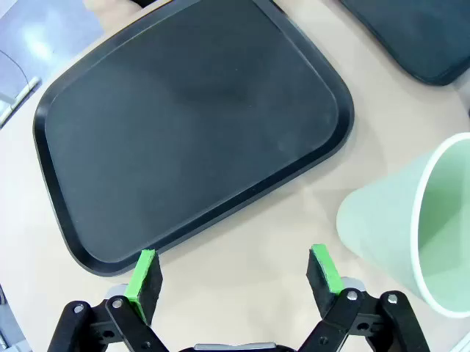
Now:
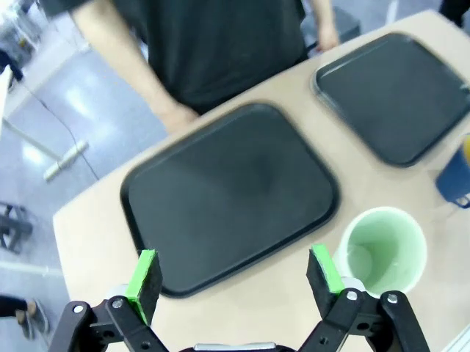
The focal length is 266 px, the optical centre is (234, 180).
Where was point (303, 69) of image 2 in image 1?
out of view
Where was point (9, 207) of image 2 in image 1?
out of view
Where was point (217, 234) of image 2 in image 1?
[161, 173]
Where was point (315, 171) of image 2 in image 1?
[311, 76]
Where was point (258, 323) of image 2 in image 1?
[229, 308]
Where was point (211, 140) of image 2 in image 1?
[155, 36]
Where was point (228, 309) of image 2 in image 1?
[184, 289]
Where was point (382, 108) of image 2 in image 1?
[398, 7]
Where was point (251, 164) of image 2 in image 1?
[212, 64]
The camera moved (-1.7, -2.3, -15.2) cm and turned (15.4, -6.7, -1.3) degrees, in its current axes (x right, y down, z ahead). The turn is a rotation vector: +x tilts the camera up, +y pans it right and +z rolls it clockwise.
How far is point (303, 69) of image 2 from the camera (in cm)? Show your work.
In image 1: out of view, so can't triangulate
Depth by eye ≈ 51.6 cm
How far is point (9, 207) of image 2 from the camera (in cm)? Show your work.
In image 1: out of view, so can't triangulate
Depth by eye ≈ 161.0 cm
